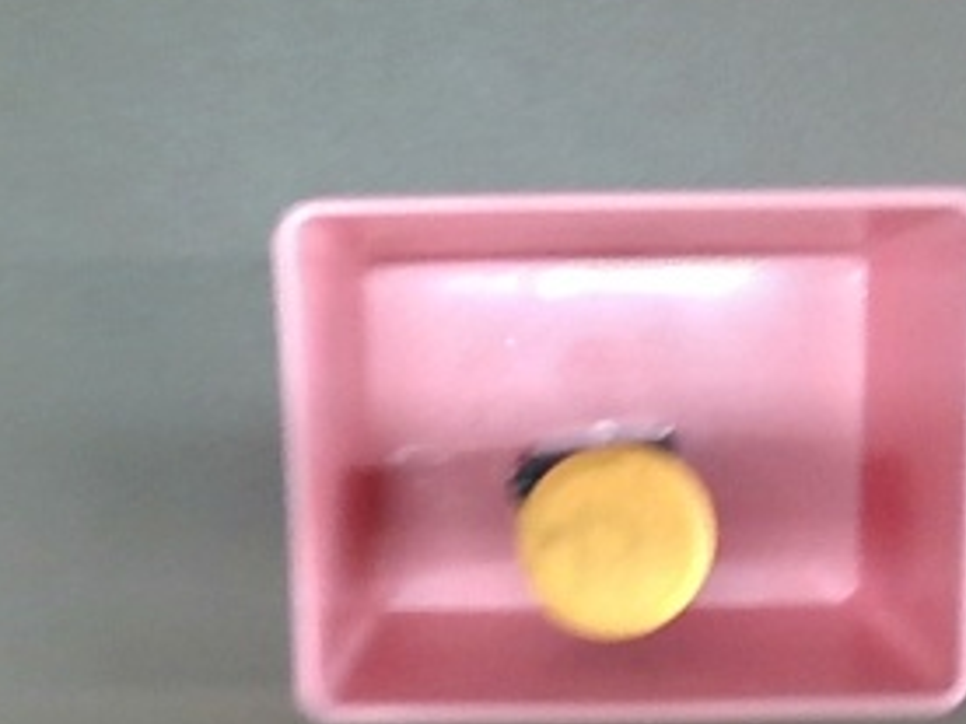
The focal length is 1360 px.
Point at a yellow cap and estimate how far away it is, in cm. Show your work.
Location: (614, 540)
Opposite edges: (524, 571), (713, 508)
Span in pixels = √((713 - 524)² + (571 - 508)²) = 199 px
Actual span ≈ 4.0 cm
Depth = focal length × actual span / span in pixels = 1360 × 4.0 / 199 = 27.3 cm
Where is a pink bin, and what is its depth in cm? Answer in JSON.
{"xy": [327, 459], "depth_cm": 30.1}
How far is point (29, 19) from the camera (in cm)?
33.1
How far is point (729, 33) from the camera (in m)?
0.33
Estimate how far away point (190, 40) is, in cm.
33.3
